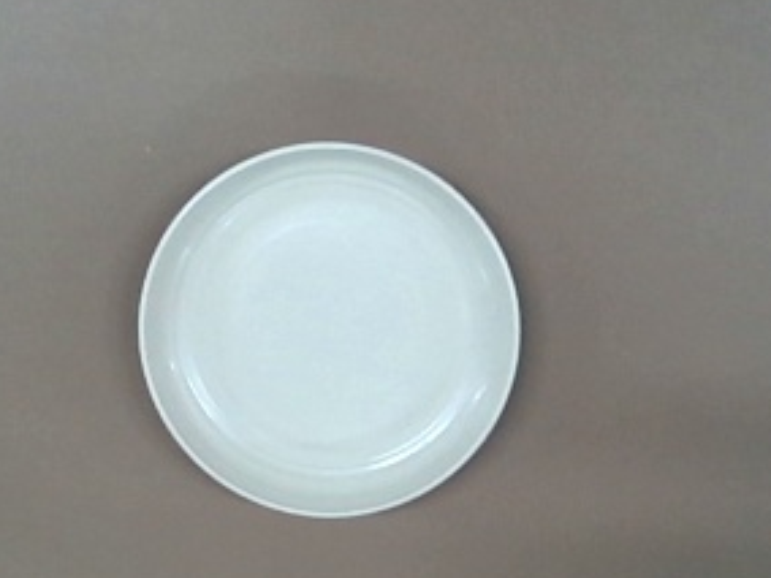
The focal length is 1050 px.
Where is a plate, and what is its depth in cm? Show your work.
Pixel: (329, 313)
Endpoints: (139, 331), (517, 331)
Span in pixels = 517 - 139 = 378 px
Physical span: about 19.8 cm
Distance from the camera = focal length * physical span / span in pixels = 1050 * 19.8 / 378 = 55.0 cm
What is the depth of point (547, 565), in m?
0.59
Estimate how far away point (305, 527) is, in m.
0.59
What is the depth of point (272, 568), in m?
0.60
